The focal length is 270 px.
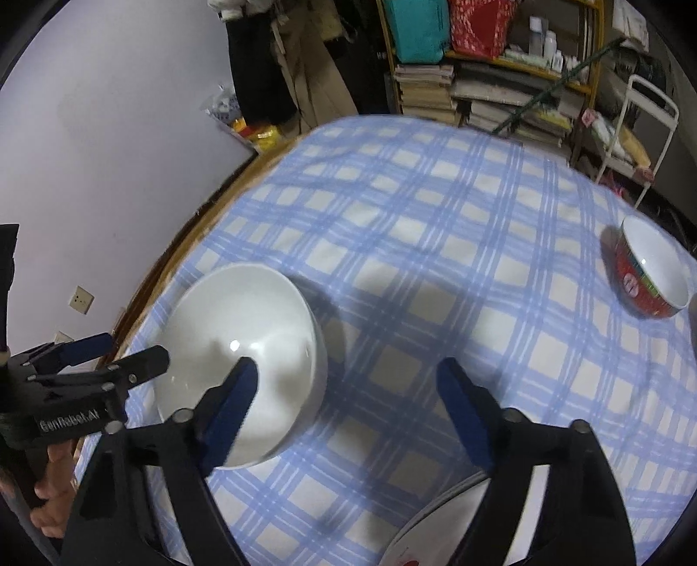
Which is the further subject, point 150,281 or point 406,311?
point 150,281

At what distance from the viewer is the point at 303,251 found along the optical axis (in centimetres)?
24.2

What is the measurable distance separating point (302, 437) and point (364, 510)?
71 mm

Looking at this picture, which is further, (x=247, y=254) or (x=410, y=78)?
(x=410, y=78)

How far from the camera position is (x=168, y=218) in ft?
2.808

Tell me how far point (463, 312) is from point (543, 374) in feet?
0.260

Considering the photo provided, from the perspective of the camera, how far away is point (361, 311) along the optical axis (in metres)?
0.203

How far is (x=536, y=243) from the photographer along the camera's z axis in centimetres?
19.8

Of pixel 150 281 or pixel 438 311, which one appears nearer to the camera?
pixel 438 311

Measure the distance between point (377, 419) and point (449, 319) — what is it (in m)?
0.087

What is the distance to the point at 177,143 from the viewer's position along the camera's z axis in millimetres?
740

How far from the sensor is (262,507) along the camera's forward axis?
14.6 cm

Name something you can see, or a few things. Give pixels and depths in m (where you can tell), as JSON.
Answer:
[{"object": "red bowl", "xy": [649, 279]}, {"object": "wall", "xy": [109, 153]}, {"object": "plate", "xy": [436, 518]}, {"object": "white bowl", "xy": [244, 348], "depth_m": 0.207}, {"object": "checked desk", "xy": [436, 227], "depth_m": 0.230}]

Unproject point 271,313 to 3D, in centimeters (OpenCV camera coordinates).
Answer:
(-5.7, 1.9, 19.6)

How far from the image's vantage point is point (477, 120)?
2.318ft

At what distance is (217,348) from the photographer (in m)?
0.198

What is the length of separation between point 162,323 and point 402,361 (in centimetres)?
26.6

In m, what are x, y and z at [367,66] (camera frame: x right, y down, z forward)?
(0.071, -0.806, 0.725)
